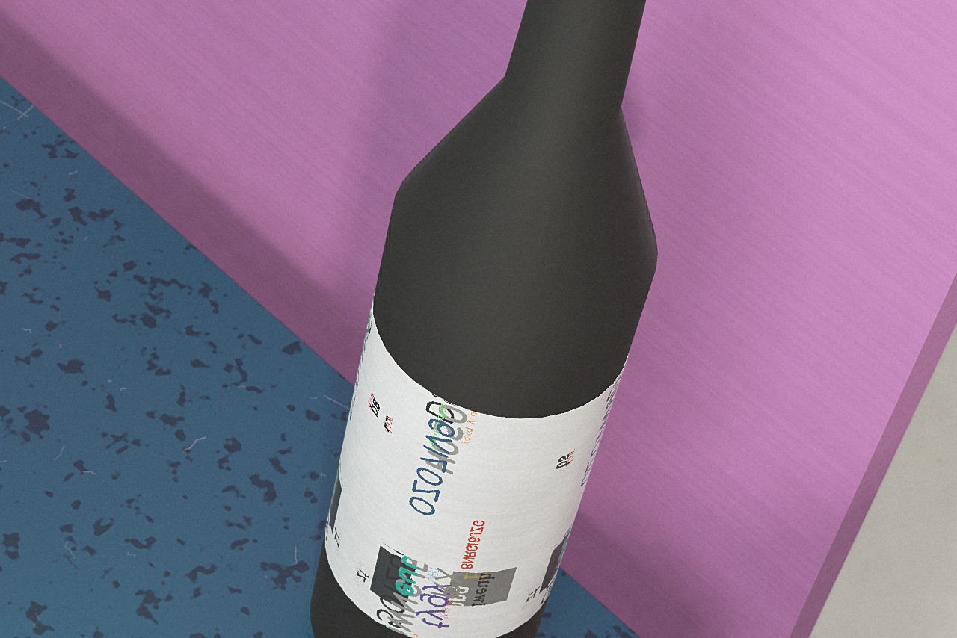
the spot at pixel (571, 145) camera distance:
62.9 cm
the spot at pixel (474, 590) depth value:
73.6 cm
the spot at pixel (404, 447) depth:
69.9 cm
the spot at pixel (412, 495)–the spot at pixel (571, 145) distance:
13.3 cm
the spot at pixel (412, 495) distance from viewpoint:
70.9 cm
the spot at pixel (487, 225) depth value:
64.1 cm
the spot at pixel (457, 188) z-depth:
64.6 cm
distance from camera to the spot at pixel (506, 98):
63.3 cm
